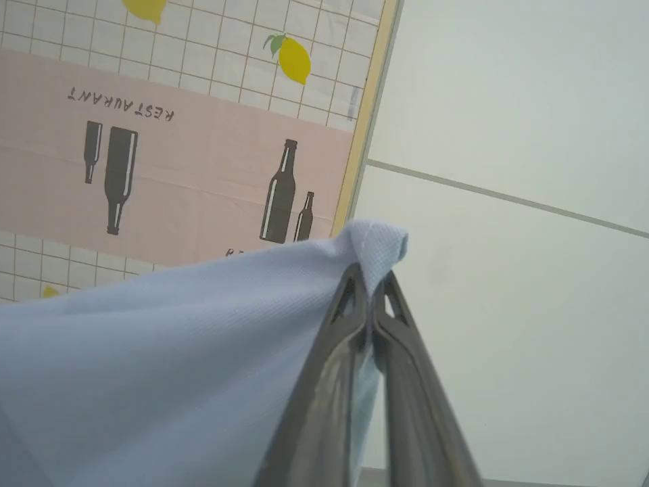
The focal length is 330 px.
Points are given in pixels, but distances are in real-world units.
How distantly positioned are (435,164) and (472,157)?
0.282ft

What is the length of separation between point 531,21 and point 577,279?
2.039 ft

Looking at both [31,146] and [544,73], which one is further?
[544,73]

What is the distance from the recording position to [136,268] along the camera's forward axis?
24.66 inches

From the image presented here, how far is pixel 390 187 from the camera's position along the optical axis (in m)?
0.733

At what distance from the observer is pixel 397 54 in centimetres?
65.6

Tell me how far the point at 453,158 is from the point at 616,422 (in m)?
0.954

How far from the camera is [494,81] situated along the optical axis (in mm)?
674

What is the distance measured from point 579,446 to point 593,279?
0.528 m

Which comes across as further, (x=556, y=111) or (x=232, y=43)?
(x=556, y=111)

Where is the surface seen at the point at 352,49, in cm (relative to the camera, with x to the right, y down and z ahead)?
(5.0, -33.8, 57.6)

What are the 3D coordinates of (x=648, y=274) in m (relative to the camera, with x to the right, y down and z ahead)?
(0.879, 0.086, 0.806)

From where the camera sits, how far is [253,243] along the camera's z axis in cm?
62.3

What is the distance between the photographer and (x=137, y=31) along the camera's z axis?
55.8 centimetres

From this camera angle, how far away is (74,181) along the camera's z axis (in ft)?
1.961

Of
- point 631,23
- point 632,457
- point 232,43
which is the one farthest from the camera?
point 632,457

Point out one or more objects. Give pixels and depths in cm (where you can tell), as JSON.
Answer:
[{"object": "white wall", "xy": [568, 203], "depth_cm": 73.9}, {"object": "garment", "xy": [161, 351]}]

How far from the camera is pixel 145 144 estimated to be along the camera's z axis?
0.590 meters
